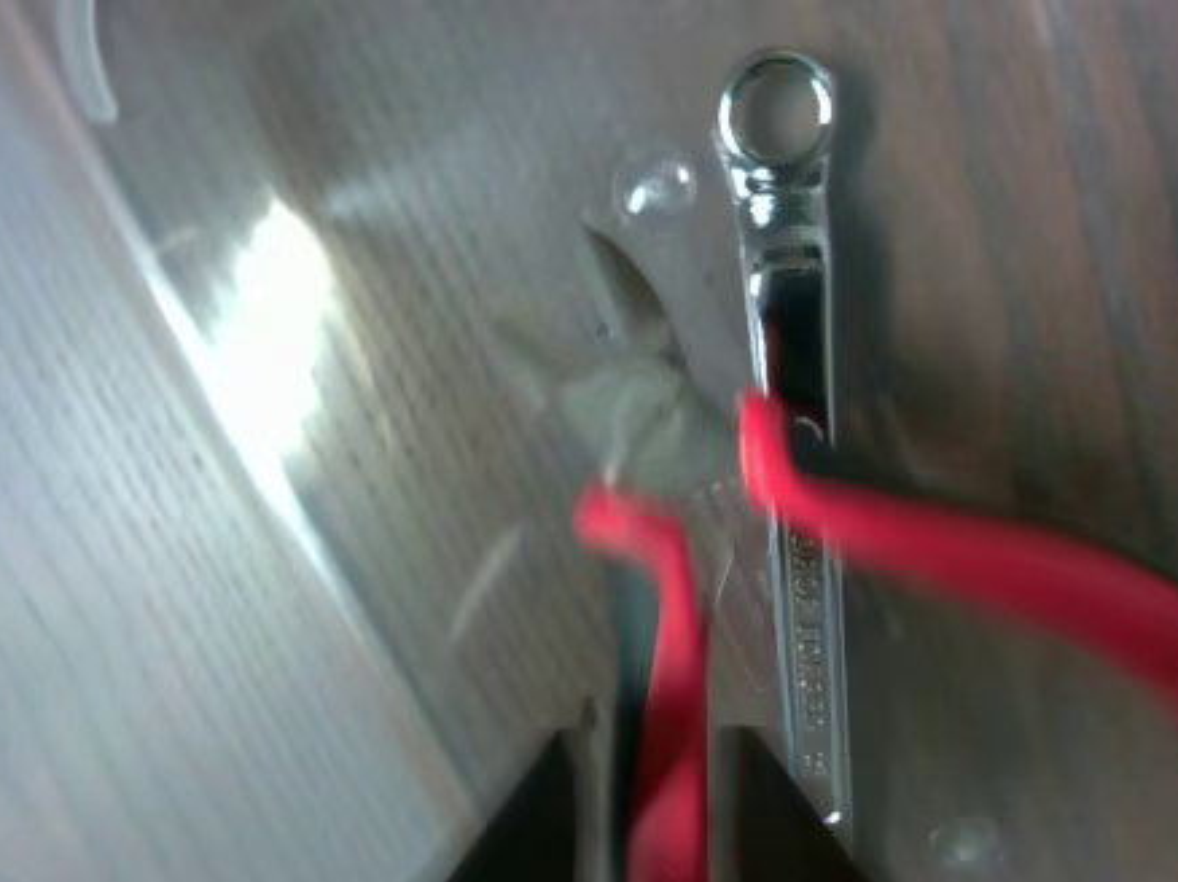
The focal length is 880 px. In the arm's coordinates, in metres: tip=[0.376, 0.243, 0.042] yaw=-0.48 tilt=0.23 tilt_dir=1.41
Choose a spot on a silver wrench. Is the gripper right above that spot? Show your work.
Silver wrench: pixel (775, 170)
Spot straight below the gripper: (671, 643)
Gap right in the image ≈ 0.014 m
Gap up in the image ≈ 0.072 m
Image right, in the arm's axes = (cos(yaw), sin(yaw)) = (cos(-0.48), sin(-0.48)) = (0.887, -0.462)
Image up, in the arm's axes = (-sin(yaw), cos(yaw)) = (0.462, 0.887)
Move = gap right × image right + gap up × image up = 0.014 × (0.887, -0.462) + 0.072 × (0.462, 0.887) = (0.046, 0.057) m
Target = tip + move = (0.376, 0.243) + (0.046, 0.057) = (0.422, 0.300) m
Distance to move = √(0.046² + 0.057²) = 0.073 m
Lined up (within 0.02 m)? 0.073 ≥ 0.02, so no
